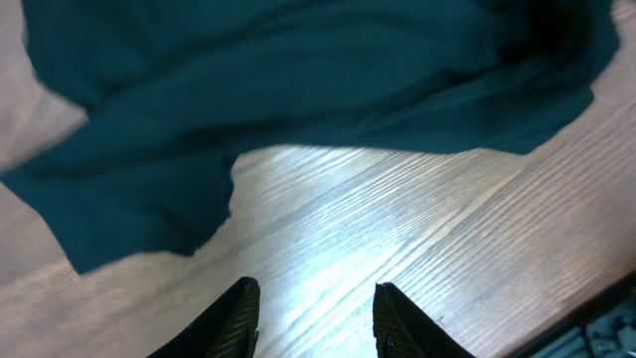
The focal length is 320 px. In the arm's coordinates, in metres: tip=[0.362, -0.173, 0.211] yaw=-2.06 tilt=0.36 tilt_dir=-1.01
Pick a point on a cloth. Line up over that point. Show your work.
Cloth: at (209, 80)
Spot straight below the gripper: (275, 182)
Error right in the image ≈ -0.056 m
Error up in the image ≈ 0.091 m
Image right, in the arm's axes = (cos(yaw), sin(yaw)) = (cos(-2.06), sin(-2.06)) = (-0.470, -0.883)
Image up, in the arm's axes = (-sin(yaw), cos(yaw)) = (0.883, -0.470)
Move = error right × image right + error up × image up = -0.056 × (-0.470, -0.883) + 0.091 × (0.883, -0.470) = (0.107, 0.007) m
Goal = tip + move = (0.362, -0.173) + (0.107, 0.007) = (0.469, -0.166) m
Length of the move = √(0.107² + 0.007²) = 0.107 m
Lined up before moving (within 0.02 m)? 0.107 ≥ 0.02, so no
